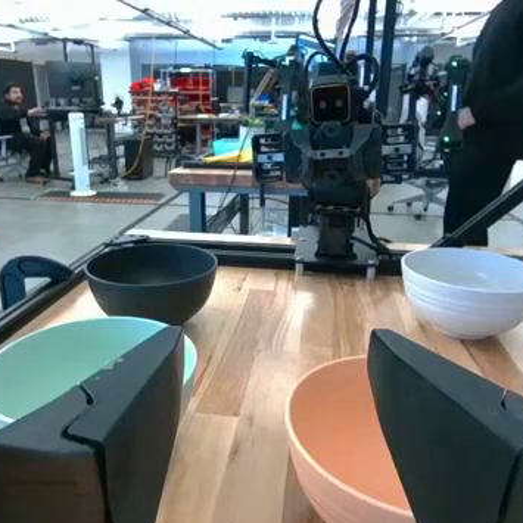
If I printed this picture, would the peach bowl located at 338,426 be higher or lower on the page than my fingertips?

The peach bowl located at 338,426 is lower in the picture.

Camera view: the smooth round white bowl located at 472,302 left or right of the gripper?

I'm going with right.

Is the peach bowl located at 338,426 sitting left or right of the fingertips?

Hmm, right.

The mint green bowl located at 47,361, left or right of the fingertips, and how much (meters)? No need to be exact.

0.17 meters to the left to line up with the mint green bowl located at 47,361.

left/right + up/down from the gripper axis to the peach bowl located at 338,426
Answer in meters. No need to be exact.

The sideways and vertical offset from the gripper's axis to the peach bowl located at 338,426 is 0.06 meters to the right and 0.16 meters down.

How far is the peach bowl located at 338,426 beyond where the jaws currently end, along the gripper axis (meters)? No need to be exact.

I'd say 0.18 meters.

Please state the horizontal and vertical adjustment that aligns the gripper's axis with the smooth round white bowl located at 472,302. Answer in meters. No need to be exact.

To center the smooth round white bowl located at 472,302 on the tool axis, the gripper moves 0.22 meters to the right and 0.14 meters down.

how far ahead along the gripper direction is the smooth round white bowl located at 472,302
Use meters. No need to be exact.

Still 0.35 meters.

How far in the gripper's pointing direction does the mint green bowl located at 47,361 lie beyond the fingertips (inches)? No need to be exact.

Approx. 9 inches.

